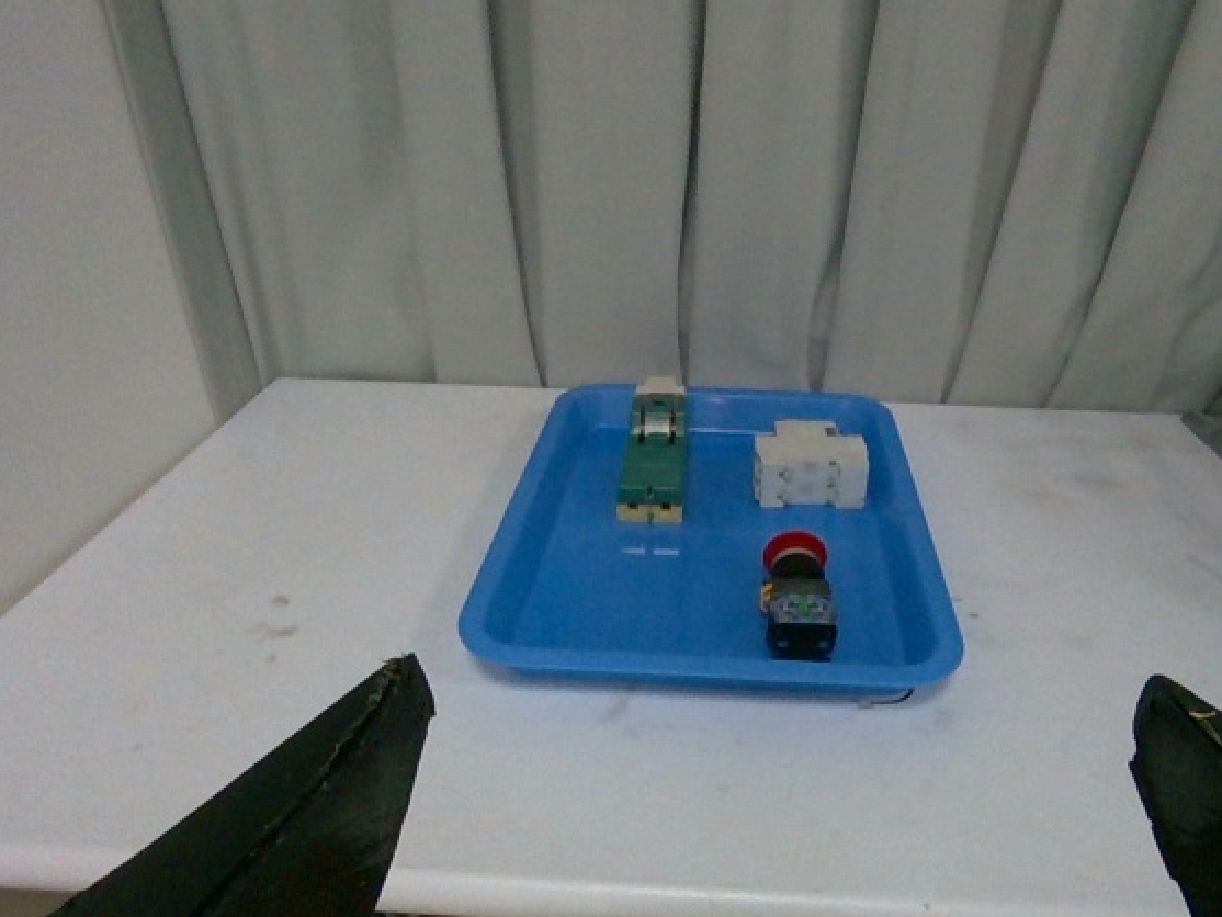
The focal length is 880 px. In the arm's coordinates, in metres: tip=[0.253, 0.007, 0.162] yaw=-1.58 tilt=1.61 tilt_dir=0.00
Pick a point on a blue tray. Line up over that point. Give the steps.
Blue tray: at (584, 593)
Where the gripper would land: below the picture
Gap right in the picture: about -0.066 m
Gap up in the picture: about 0.357 m
Picture right, in the arm's axes = (cos(yaw), sin(yaw)) = (cos(-1.58), sin(-1.58)) = (-0.009, -1.000)
Picture up, in the arm's axes = (-sin(yaw), cos(yaw)) = (1.000, -0.009)
Move = gap right * picture right + gap up * picture up = -0.066 * (-0.009, -1.000) + 0.357 * (1.000, -0.009) = (0.358, 0.063) m
Target = tip + move = (0.253, 0.007) + (0.358, 0.063) = (0.611, 0.070) m
Length of the move = sqrt(0.358^2 + 0.063^2) = 0.364 m
Lined up already (within 0.02 m)? 0.364 >= 0.02, so no
